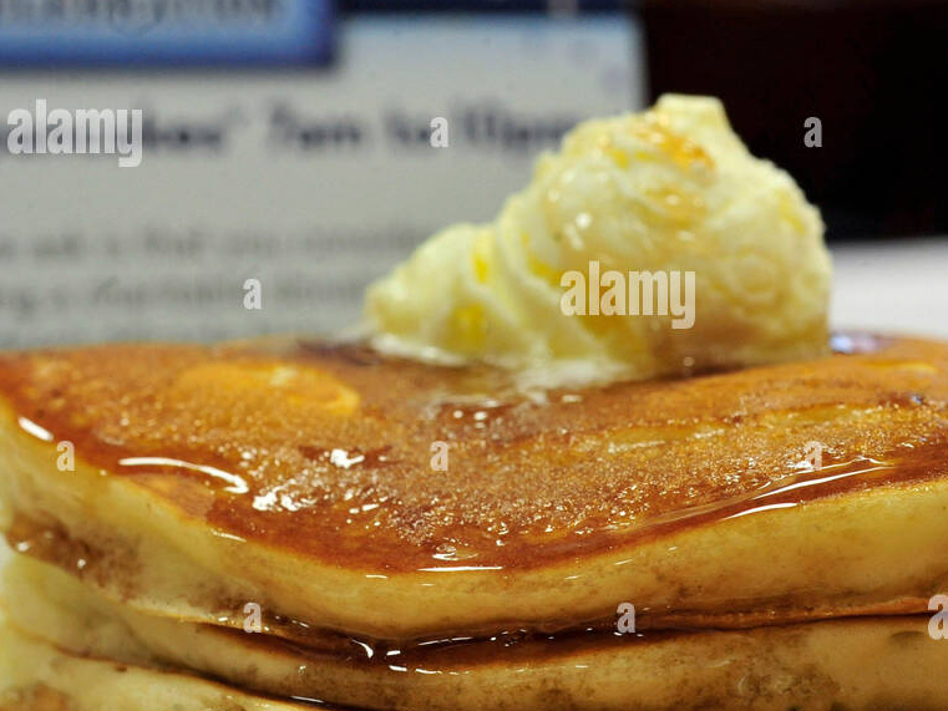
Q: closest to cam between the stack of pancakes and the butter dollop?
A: The stack of pancakes is closest.
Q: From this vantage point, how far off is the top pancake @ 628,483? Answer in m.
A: Its depth is about 0.230 meters.
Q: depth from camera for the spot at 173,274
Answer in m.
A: The spot at 173,274 sits about 0.379 meters away.
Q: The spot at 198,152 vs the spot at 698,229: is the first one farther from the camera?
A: Yes.
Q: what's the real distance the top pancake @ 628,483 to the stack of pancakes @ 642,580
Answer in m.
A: 0.011 meters
